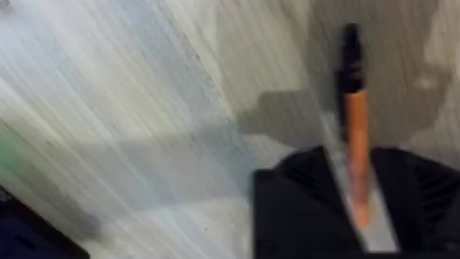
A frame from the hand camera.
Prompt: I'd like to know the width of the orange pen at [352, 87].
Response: Something like 1.4 cm.

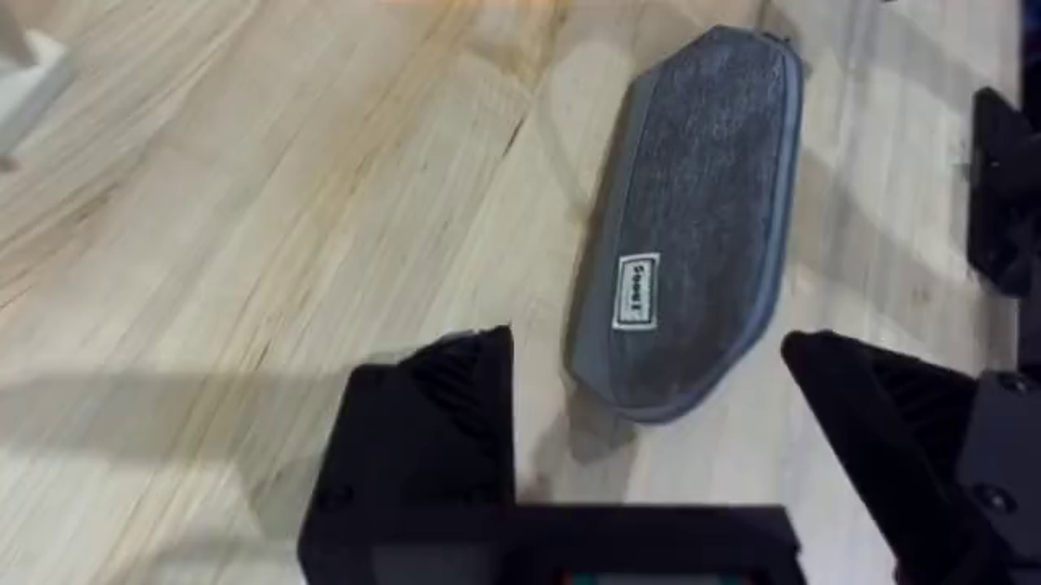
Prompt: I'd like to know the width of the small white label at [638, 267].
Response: Something like 1.9 cm.

